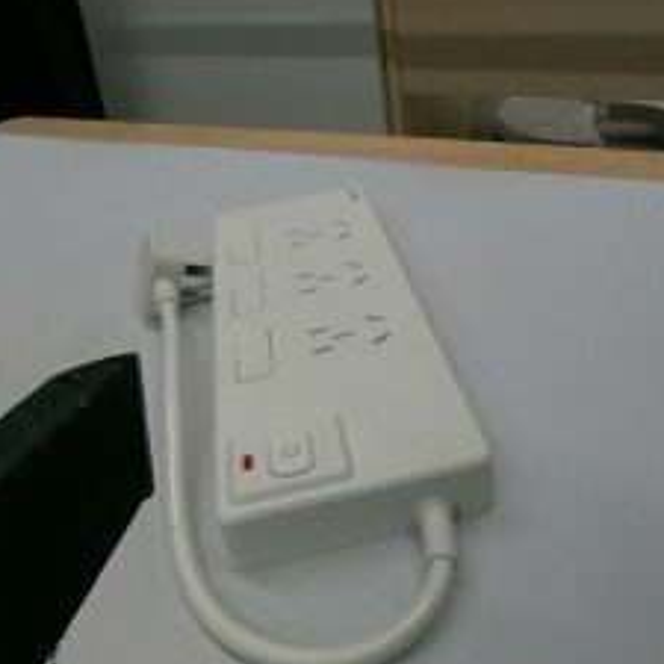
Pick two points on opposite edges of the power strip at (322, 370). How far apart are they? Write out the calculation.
True size ≈ 8.4 cm
Opposite edges: (218, 395), (439, 344)
Size in the image = √((439 − 218)² + (395 − 344)²) = 227 px
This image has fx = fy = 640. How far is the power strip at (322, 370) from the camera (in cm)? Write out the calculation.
Distance from the camera = focal length × true size ÷ size in the image = 640 × 8.4 ÷ 227 = 23.7 cm
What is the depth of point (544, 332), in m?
0.28
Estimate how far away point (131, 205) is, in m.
0.44
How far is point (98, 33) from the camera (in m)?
1.73
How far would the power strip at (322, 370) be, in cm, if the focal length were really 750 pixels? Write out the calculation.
Distance from the camera = focal length × true size ÷ size in the image = 750 × 8.4 ÷ 227 = 27.8 cm
